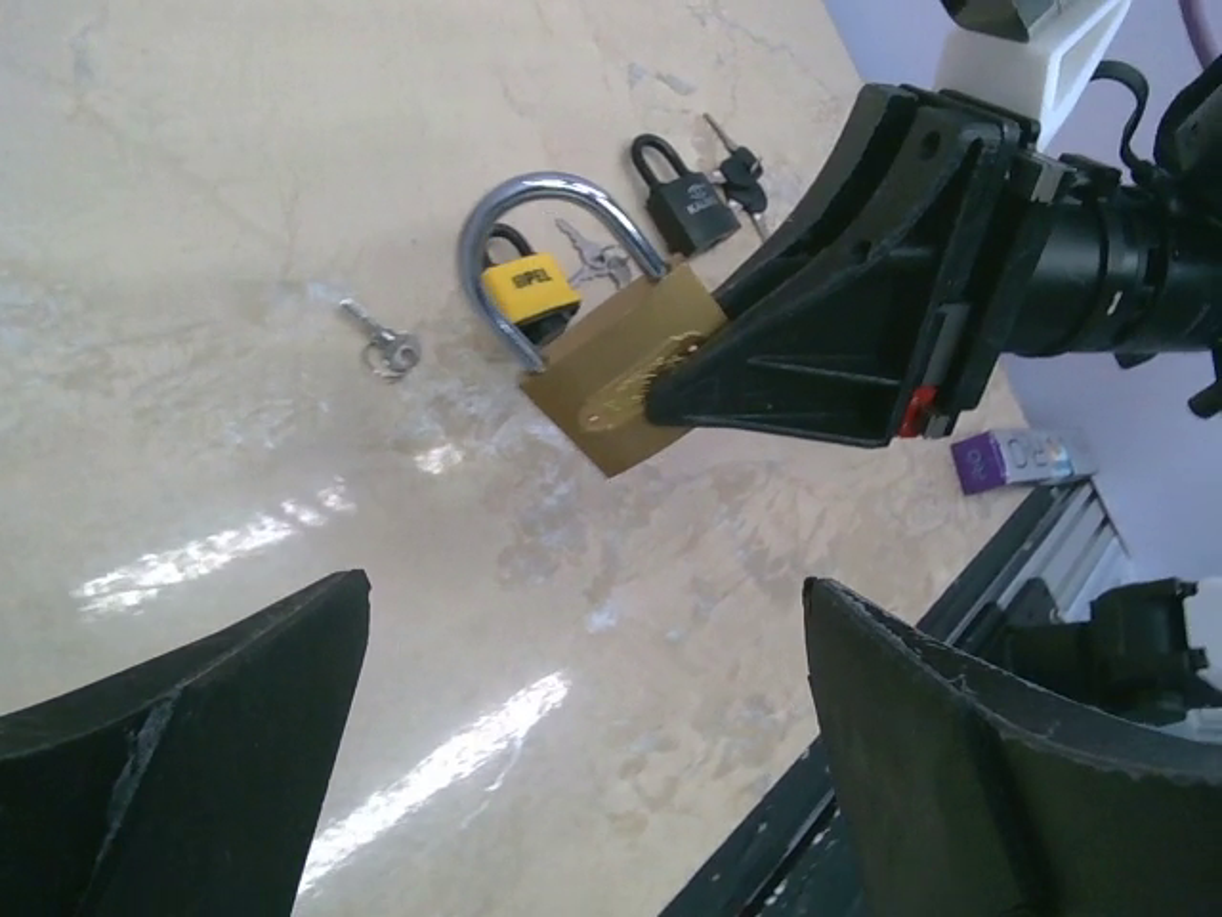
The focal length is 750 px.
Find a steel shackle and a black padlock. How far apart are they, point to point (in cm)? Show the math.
Steel shackle: pixel (541, 186), depth ≈ 20.7 cm
Black padlock: pixel (684, 205), depth ≈ 48.6 cm
Offset in the image plane ≈ 11.1 cm
Depth offset = 48.6 - 20.7 = 27.9 cm
Total distance = √(offset in the image plane² + depth offset²) = √(11.1² + 27.9²) = 30.0 cm
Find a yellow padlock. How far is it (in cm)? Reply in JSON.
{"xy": [531, 291], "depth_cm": 39.0}
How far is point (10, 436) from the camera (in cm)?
26.7
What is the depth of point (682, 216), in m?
0.483
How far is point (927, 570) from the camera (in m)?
0.575
